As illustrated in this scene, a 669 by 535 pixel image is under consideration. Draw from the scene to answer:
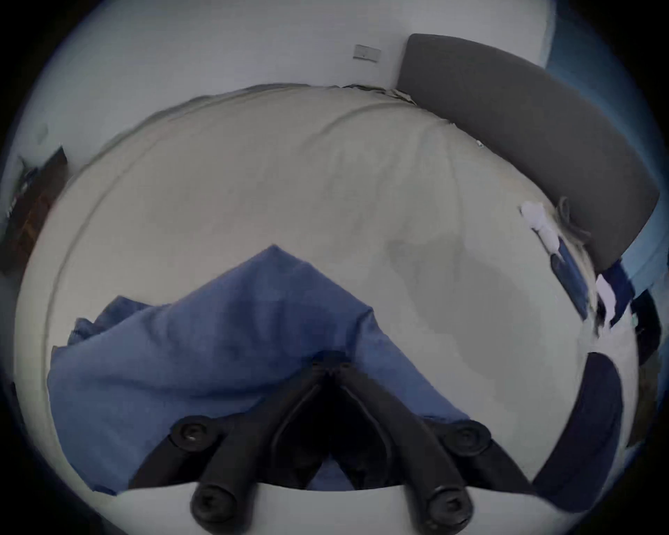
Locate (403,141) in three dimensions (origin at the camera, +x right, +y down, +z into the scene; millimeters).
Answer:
(132, -245, 316)

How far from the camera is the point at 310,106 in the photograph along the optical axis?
36.9 centimetres

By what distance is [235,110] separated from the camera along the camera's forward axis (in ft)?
1.112

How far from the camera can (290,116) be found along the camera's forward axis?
0.318 meters

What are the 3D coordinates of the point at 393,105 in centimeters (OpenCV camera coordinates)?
(19.8, -55.2, 50.3)

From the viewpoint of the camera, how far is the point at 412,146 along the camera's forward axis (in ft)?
1.013

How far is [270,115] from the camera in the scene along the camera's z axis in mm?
317

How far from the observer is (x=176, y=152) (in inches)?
9.51

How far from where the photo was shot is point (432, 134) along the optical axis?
1.273ft

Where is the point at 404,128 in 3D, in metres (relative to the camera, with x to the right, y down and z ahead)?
(0.163, -0.328, 0.368)

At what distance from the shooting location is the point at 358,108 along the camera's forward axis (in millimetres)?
399

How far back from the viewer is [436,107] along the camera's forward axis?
27.79 inches
